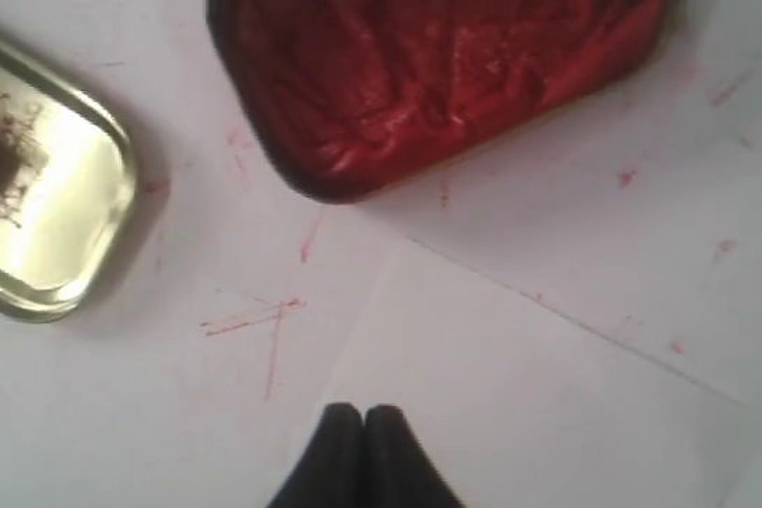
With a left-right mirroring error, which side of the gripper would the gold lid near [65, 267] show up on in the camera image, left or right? right
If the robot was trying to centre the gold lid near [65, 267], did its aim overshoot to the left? no
